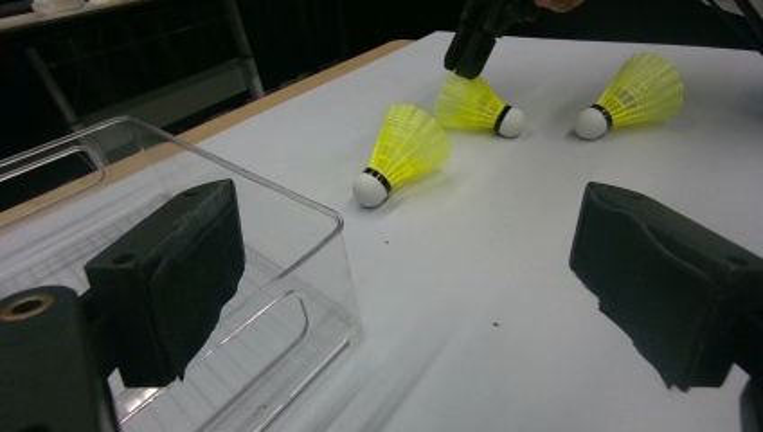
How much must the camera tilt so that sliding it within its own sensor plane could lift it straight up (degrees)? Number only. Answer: 37
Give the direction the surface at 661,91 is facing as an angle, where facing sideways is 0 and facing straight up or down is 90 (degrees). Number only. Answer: 33
